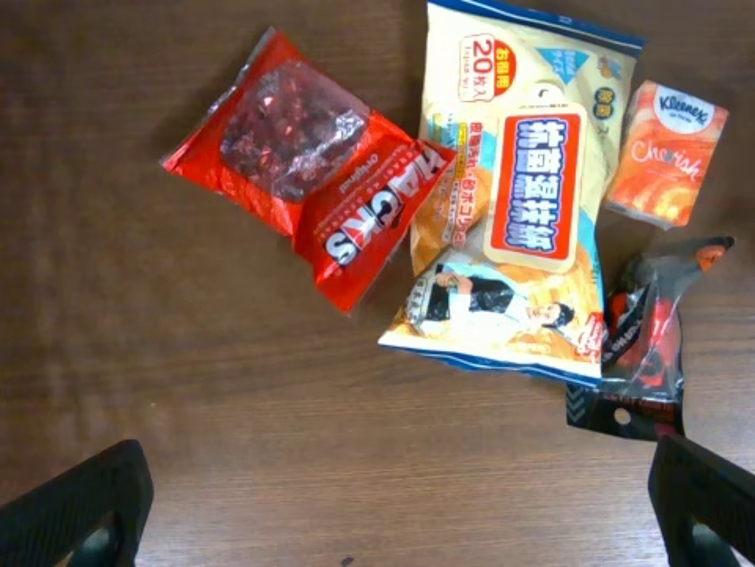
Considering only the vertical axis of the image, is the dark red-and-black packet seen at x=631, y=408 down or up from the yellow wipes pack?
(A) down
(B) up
A
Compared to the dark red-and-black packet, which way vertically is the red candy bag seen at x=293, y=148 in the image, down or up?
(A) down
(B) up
B
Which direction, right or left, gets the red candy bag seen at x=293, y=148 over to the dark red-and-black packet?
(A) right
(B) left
A
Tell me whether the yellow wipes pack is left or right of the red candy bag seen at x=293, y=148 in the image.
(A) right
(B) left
A
